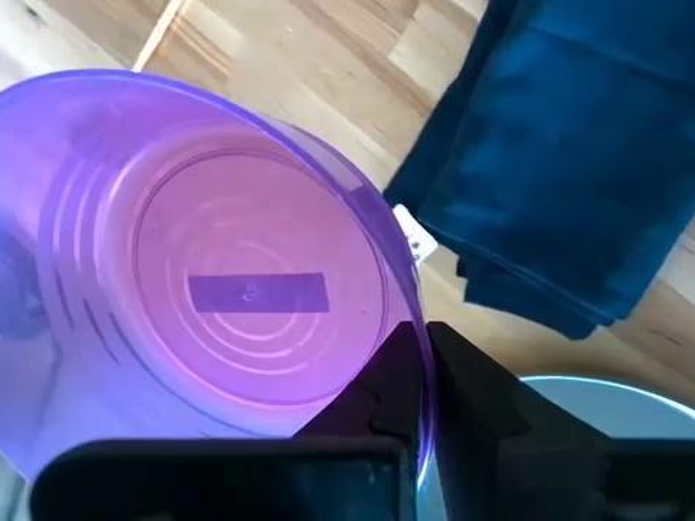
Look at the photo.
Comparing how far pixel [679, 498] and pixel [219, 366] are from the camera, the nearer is pixel [679, 498].
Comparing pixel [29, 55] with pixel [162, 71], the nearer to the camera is pixel [162, 71].
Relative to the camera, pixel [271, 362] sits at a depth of 15.3 cm.
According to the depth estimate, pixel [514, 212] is 25.2 cm from the camera.
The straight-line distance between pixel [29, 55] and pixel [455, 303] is 38.8 cm.
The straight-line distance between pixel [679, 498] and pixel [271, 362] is 13.0 cm.
